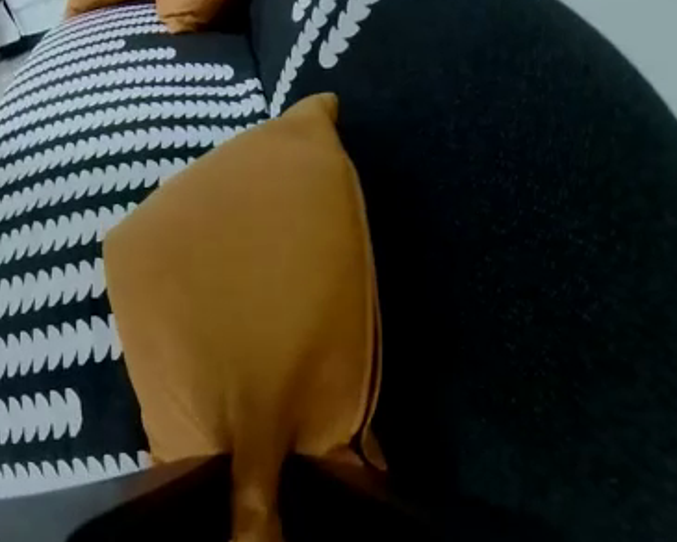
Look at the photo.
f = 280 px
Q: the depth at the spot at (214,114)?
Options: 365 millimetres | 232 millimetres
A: 365 millimetres
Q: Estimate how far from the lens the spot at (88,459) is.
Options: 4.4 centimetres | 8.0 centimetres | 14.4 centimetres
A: 14.4 centimetres
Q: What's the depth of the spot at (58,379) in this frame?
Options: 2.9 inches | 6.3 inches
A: 6.3 inches
